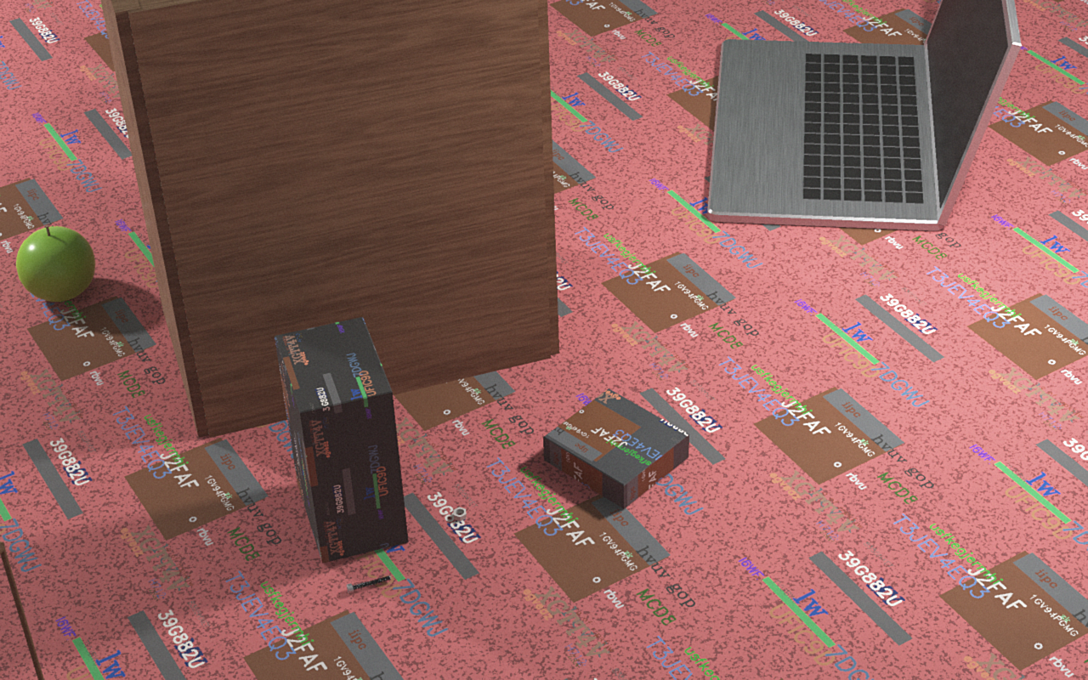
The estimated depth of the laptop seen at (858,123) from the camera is 1.88 meters.
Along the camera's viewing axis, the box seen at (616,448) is 1.50 meters out.
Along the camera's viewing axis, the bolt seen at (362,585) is 1.42 meters out.
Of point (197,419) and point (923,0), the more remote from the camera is point (923,0).
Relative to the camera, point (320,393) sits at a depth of 1.36 meters.
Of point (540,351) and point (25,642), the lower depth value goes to point (25,642).
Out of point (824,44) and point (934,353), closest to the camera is point (934,353).
